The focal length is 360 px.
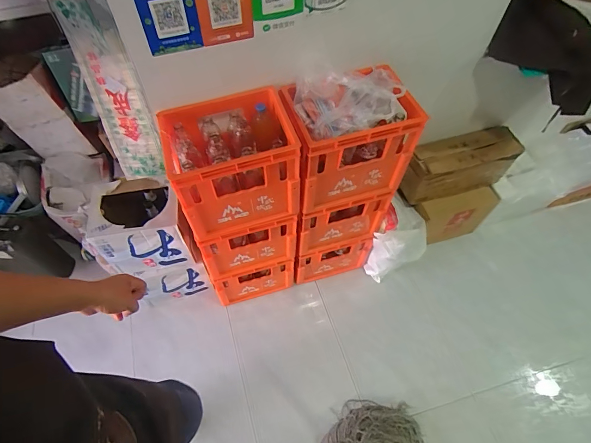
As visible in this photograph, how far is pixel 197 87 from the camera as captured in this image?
43.55 inches

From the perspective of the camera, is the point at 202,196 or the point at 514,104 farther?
the point at 514,104

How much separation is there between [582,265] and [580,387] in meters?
0.563

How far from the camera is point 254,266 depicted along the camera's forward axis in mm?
1276

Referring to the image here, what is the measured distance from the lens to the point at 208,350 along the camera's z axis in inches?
57.05

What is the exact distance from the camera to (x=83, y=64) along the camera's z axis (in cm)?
115.5

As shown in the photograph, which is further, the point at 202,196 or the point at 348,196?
the point at 348,196

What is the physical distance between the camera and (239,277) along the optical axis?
1.320 metres

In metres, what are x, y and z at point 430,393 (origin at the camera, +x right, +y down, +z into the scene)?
(0.491, 0.633, 1.345)

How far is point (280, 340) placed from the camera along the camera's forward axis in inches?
57.58

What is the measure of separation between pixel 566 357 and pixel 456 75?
3.804 ft

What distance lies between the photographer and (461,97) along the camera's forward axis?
1282mm

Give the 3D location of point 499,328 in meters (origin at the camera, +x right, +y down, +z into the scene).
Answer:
(0.816, 0.434, 1.495)

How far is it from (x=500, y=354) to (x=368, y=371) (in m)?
0.520

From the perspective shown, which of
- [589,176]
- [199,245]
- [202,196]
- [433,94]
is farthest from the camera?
[589,176]

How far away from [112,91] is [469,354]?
5.310ft

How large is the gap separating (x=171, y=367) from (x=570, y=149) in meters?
1.799

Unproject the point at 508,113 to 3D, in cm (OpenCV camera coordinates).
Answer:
(79.8, -40.7, 140.4)

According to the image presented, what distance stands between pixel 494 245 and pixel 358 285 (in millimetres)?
706

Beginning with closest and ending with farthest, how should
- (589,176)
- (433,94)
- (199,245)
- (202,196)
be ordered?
(202,196)
(199,245)
(433,94)
(589,176)

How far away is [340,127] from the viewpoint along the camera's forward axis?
0.880 metres

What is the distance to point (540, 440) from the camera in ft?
4.192

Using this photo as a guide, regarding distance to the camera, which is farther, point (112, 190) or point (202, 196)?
point (112, 190)
